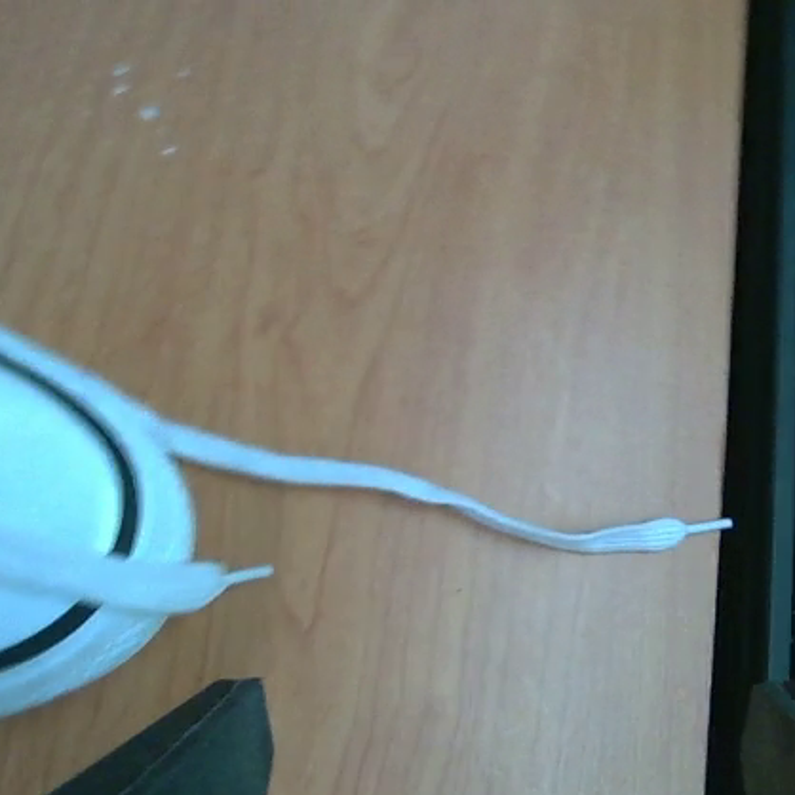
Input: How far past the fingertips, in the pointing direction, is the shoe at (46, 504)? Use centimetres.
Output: 6.1
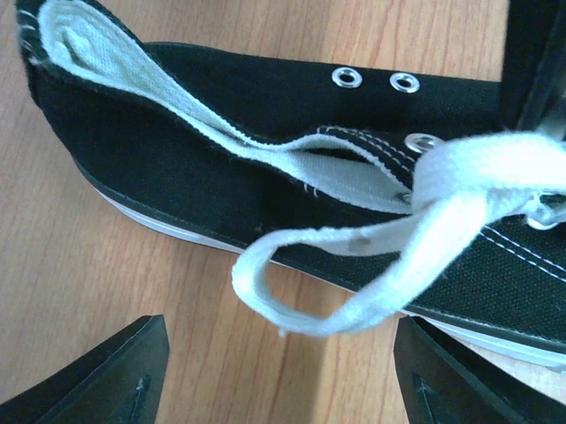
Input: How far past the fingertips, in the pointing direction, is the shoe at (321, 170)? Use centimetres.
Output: 1.3
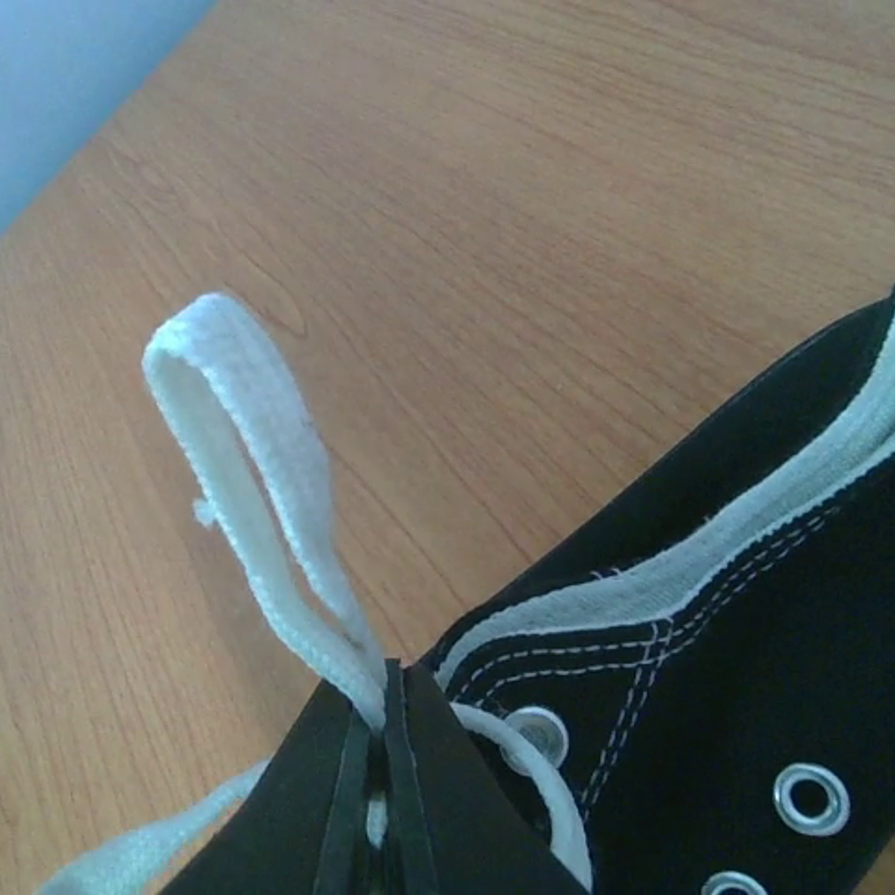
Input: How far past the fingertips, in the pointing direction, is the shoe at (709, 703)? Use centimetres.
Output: 0.5
